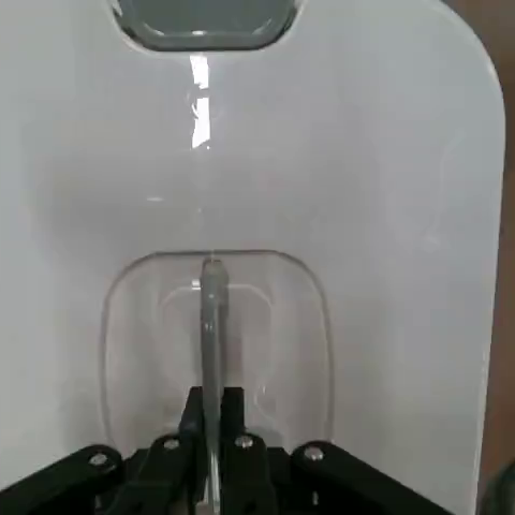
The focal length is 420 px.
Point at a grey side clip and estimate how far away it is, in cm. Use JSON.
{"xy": [207, 20], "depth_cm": 14.6}
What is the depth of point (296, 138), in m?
0.154
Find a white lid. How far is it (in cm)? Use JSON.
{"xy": [392, 214], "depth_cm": 16.0}
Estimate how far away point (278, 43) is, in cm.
14.8
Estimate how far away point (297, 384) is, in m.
0.174
